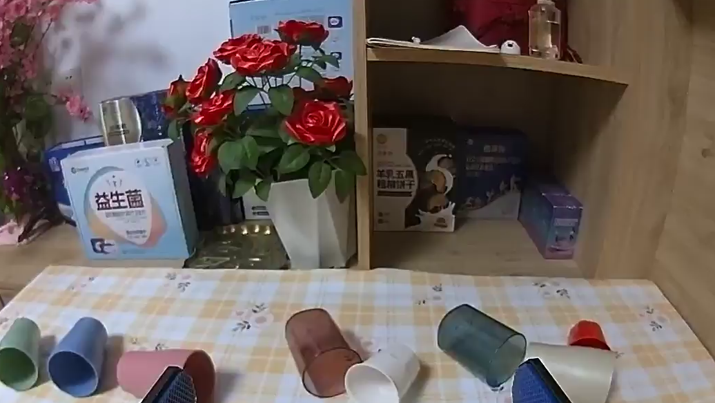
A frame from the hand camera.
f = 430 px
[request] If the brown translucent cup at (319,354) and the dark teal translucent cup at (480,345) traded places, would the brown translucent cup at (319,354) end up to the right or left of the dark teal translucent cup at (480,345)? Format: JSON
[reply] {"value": "right"}
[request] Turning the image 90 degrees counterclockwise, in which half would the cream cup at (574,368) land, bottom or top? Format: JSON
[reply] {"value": "top"}
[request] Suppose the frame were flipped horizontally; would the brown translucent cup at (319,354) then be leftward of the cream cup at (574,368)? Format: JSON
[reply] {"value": "no"}
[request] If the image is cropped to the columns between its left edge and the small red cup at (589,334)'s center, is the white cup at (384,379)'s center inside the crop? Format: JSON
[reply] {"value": "yes"}
